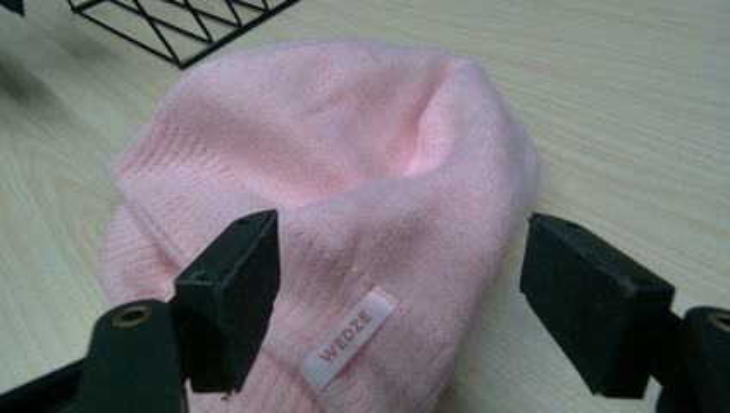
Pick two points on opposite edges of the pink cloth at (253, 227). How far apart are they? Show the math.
Actual size ≈ 17.6 cm
Edge pixels: (109, 227), (513, 227)
Size in pixels = 513 − 109 = 404 px
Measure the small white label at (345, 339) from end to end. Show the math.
Actual size ≈ 3.7 cm
Edge pixels: (307, 380), (385, 298)
Size in pixels = √((385 − 307)² + (380 − 298)²) = 113 px
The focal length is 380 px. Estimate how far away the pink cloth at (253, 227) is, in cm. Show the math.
Distance = focal length × actual size / size in pixels = 380 × 17.6 / 404 = 16.6 cm
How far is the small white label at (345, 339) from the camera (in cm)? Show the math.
Distance = focal length × actual size / size in pixels = 380 × 3.7 / 113 = 12.4 cm
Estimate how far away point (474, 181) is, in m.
0.14
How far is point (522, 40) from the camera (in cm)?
26.8
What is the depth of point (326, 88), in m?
0.17
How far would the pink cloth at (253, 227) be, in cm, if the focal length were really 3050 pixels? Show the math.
Distance = focal length × actual size / size in pixels = 3050 × 17.6 / 404 = 132.9 cm
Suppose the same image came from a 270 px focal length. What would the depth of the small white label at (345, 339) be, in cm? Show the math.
Distance = focal length × actual size / size in pixels = 270 × 3.7 / 113 = 8.8 cm
